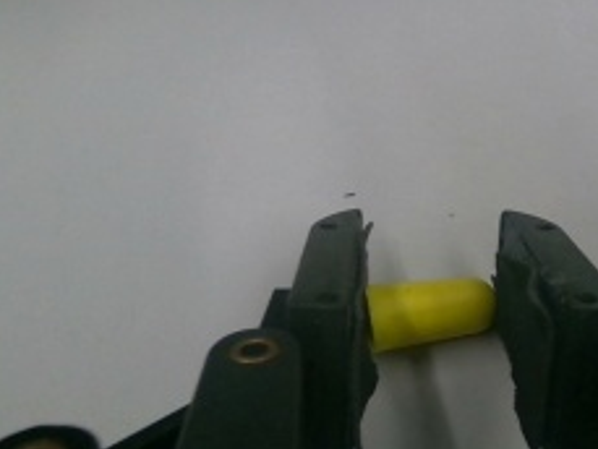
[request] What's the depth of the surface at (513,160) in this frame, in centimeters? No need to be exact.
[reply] Its depth is about 12 centimeters.
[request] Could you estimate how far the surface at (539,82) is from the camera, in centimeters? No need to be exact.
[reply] Maybe 13 centimeters.
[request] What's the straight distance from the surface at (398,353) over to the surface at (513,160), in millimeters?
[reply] Straight line: 53 millimeters.
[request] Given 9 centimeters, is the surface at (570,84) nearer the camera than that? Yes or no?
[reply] no
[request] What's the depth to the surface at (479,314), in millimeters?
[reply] I'd estimate 99 millimeters.
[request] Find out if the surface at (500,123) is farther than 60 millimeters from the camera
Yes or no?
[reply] yes
